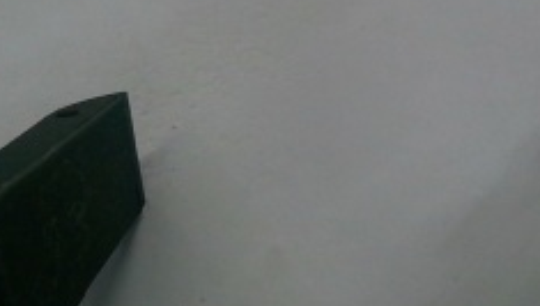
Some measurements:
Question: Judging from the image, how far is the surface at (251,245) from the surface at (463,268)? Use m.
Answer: 0.040 metres.

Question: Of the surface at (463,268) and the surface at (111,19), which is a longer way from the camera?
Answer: The surface at (111,19).

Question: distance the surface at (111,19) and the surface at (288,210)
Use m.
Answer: 0.062 metres.

